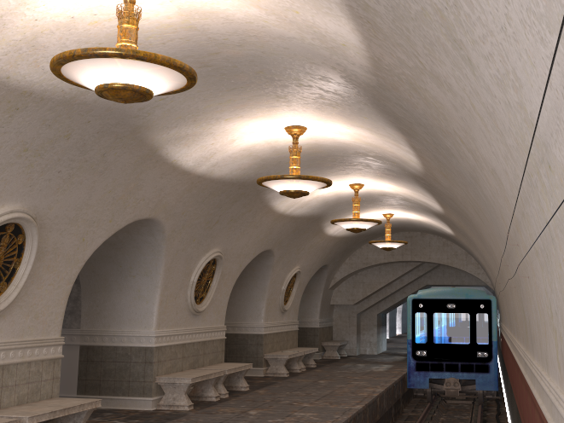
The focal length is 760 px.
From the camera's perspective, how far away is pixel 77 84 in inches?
223

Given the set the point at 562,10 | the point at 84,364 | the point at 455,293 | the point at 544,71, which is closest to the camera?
the point at 562,10

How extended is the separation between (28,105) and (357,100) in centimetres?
318

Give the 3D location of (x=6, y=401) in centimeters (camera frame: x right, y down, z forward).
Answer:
(-301, 208, 864)

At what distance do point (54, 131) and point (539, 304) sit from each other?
5193 mm

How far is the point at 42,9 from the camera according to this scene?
592 cm

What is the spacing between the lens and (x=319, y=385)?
52.0 ft

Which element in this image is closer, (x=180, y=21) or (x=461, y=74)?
(x=461, y=74)

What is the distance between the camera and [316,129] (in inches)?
400

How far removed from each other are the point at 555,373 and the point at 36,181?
5937 mm

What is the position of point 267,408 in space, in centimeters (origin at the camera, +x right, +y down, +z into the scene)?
(-23, 318, 1241)

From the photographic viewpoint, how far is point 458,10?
2721mm

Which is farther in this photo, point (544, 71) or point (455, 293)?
point (455, 293)

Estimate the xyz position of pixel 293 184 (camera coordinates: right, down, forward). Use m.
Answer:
(0.15, -0.35, 9.76)

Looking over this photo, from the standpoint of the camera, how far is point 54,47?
6.50m

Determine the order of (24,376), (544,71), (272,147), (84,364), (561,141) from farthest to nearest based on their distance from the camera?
(84,364)
(272,147)
(24,376)
(561,141)
(544,71)

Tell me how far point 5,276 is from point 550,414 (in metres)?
6.12

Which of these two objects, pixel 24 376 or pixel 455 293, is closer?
pixel 24 376

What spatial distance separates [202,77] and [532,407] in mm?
4539

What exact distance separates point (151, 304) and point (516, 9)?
36.0 ft

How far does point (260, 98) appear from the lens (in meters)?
8.74

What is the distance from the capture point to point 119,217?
10.2 metres

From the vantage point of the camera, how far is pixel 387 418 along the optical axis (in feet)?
54.9
